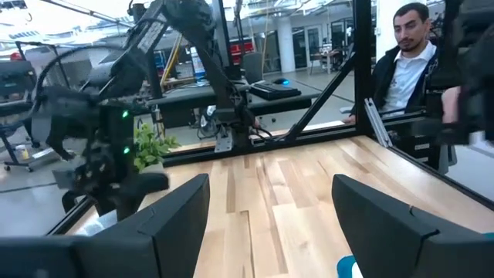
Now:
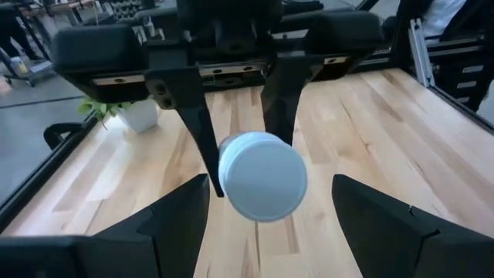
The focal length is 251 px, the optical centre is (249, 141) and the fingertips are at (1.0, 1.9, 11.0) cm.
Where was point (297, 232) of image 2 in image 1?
[286, 258]
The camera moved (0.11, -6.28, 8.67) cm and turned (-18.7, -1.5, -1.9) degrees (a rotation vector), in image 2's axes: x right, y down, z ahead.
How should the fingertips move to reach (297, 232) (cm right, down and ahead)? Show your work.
In image 1: (286, 258)
Lens distortion: small
Corrected for the turn = (286, 258) rotated by (18.7, 1.5, 1.9) degrees = (287, 170)
Disparity in y = 170 − 232 = -62 px
Pixels from centre = 170 − 141 = 29 px
Depth = (focal length × move down − pixels from centre × move ahead) / disparity = (251 × (-6.28) − 29 × 8.67) / (-62) = (-1576.28 − 251.43) / (-62) = -1827.71 / (-62) = 29.5 cm
Right of the camera = (x − centre x) × depth / focal length = (297 − 249) × 29.5 / 251 = 5.6 cm
Down from the camera = (y − centre y) × depth / focal length = (232 − 141) × 29.5 / 251 = 10.7 cm
From the fingertips = (right, down, depth) − fingertips = (5.6, 10.7, 29.5) − (1.0, 1.9, 11.0) = (4.6, 8.8, 18.5) cm
Between the fingers? no
